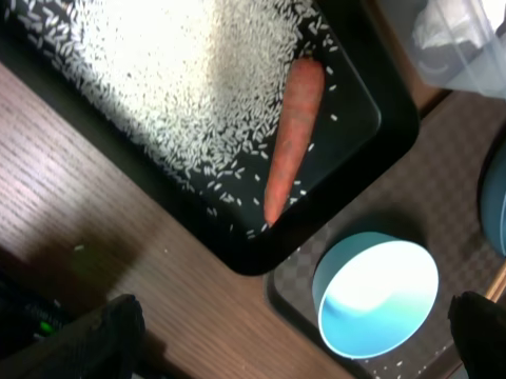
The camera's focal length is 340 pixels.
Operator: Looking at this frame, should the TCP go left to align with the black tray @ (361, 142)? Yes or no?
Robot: No.
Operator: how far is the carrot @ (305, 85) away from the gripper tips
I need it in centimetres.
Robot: Approximately 18.0 cm.
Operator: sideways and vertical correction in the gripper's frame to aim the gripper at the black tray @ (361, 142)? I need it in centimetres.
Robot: 5.8 cm right, 2.2 cm down.
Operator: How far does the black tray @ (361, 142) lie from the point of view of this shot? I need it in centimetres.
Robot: Approximately 29.9 cm.
